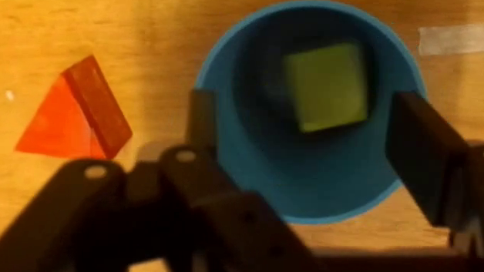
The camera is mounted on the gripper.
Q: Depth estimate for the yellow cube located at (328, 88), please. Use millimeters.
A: 250 mm
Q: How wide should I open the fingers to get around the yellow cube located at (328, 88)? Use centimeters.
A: 3.5 cm
